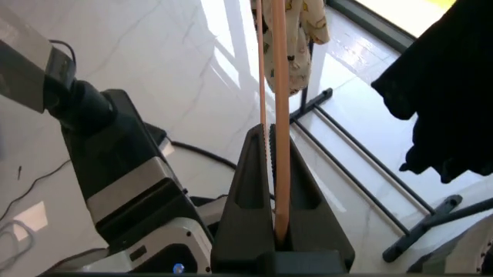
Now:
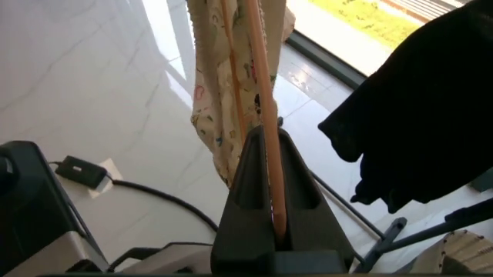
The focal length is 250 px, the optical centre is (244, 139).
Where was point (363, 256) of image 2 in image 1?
[409, 229]
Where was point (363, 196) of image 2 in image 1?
[413, 165]
